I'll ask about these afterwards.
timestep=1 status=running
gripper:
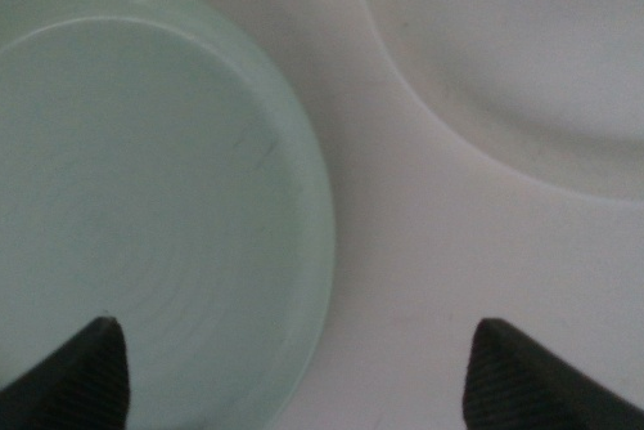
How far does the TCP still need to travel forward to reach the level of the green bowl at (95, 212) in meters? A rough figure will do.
0.10
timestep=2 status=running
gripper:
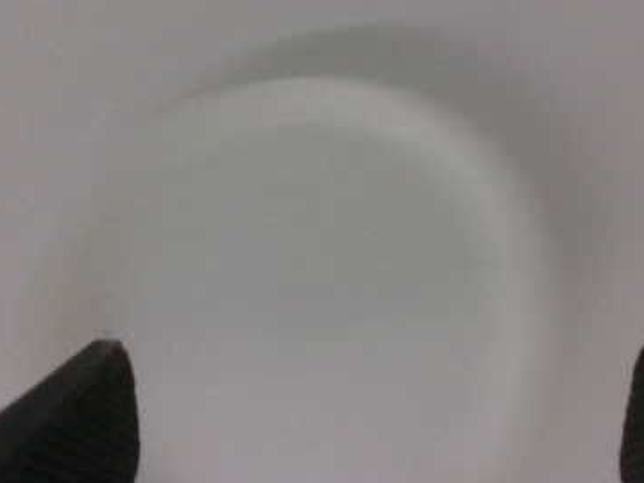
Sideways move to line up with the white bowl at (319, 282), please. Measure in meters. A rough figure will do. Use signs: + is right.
-0.01
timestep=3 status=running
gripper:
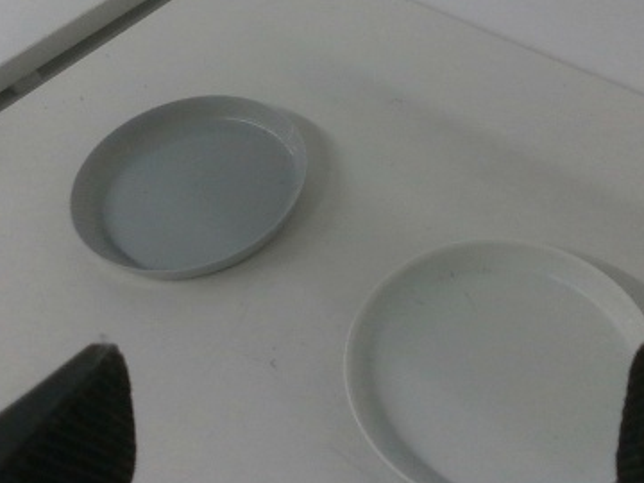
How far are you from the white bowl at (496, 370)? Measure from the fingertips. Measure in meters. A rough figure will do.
0.40
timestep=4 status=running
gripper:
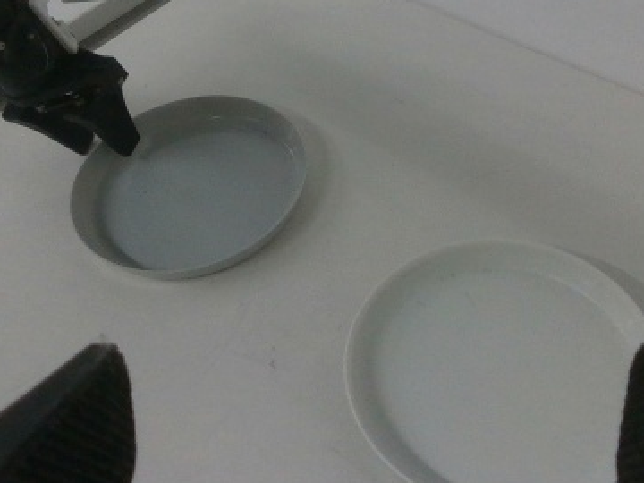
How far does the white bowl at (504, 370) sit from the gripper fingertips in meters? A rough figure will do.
0.39
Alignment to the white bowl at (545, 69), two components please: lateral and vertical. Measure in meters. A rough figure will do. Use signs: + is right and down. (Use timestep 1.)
[0.09, -0.05]
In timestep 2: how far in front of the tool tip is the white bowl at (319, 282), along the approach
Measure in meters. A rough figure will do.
0.18
